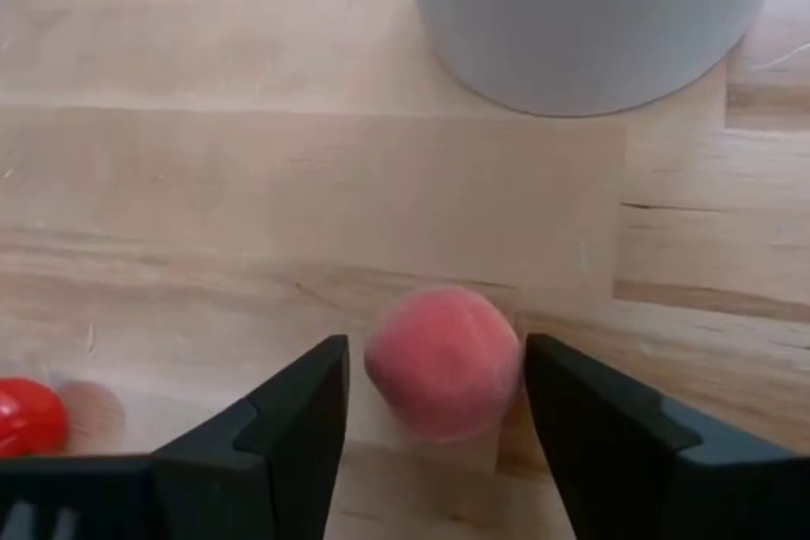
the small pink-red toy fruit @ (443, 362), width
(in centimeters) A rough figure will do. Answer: I'd put it at 3 cm.
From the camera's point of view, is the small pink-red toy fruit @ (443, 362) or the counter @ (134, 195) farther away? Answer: The counter lies farther out.
